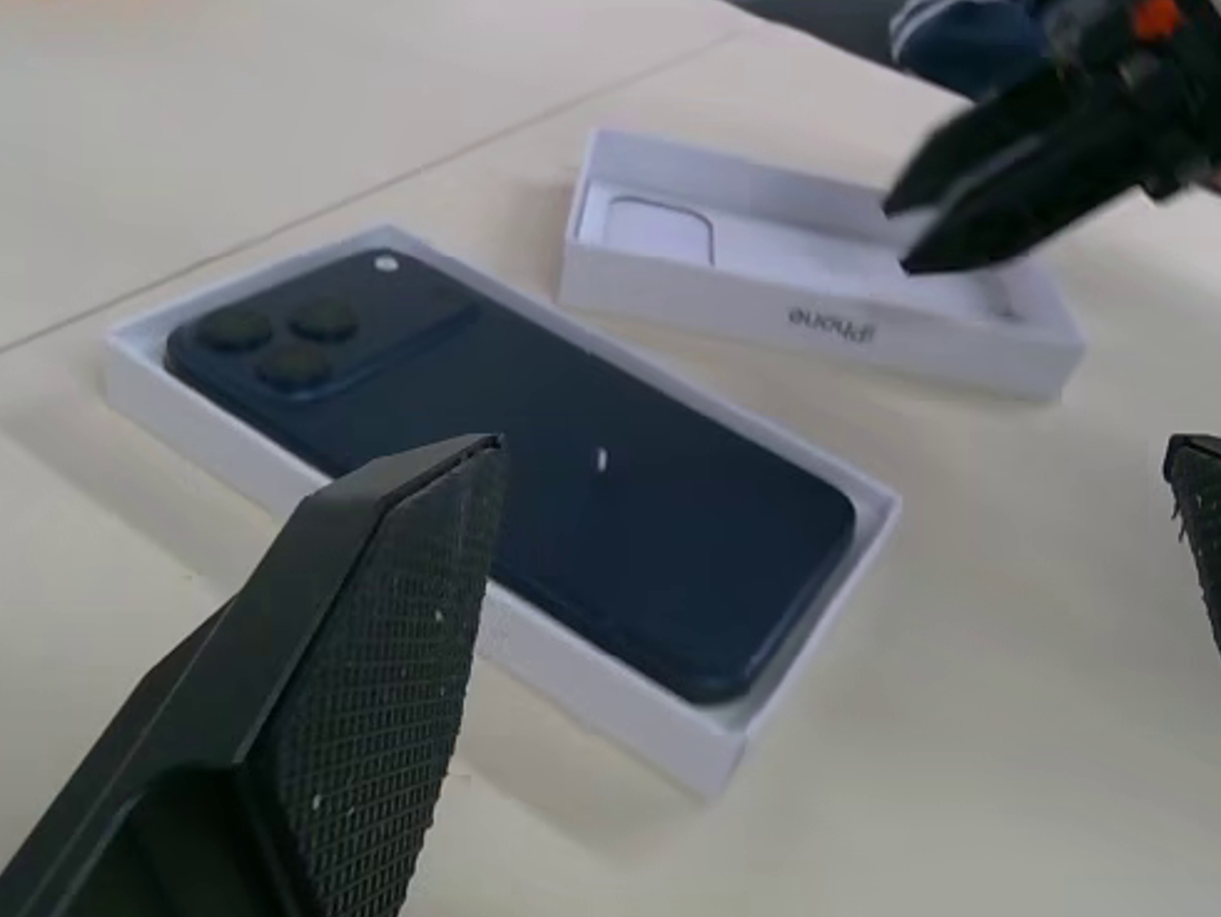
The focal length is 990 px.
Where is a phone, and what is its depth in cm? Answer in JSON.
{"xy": [659, 532], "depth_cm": 22.5}
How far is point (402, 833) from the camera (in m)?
0.076
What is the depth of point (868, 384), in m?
0.328
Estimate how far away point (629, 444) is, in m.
0.248
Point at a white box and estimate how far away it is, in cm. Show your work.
Location: (686, 237)
Endpoints: (573, 214), (1067, 313)
Span in the image = √((1067 - 573)² + (313 - 214)²) = 504 px
True span ≈ 18.5 cm
Depth = focal length × true span / span in the image = 990 × 18.5 / 504 = 36.3 cm
